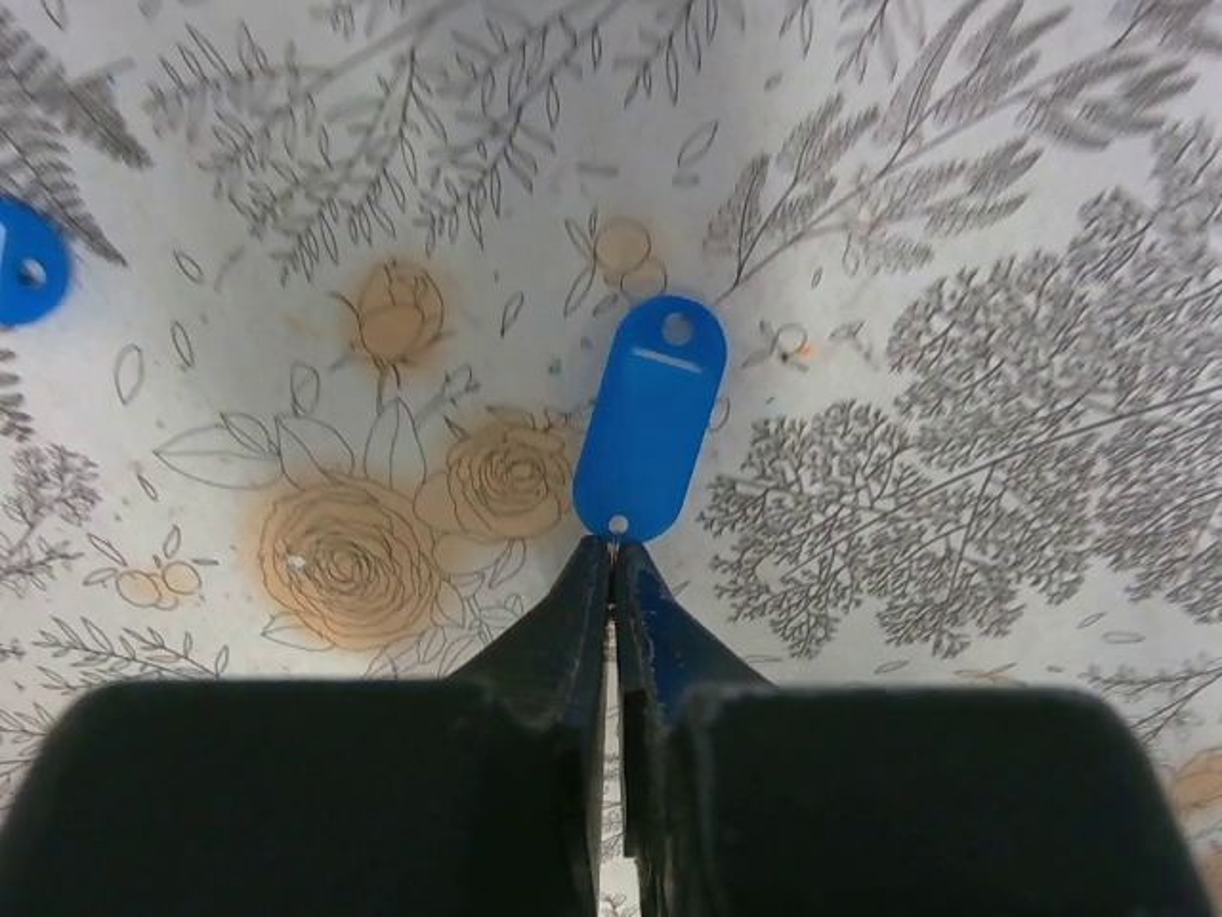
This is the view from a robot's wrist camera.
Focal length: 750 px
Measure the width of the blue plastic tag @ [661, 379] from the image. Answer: About 2.2 centimeters.
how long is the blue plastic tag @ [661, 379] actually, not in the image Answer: About 4.8 centimeters.
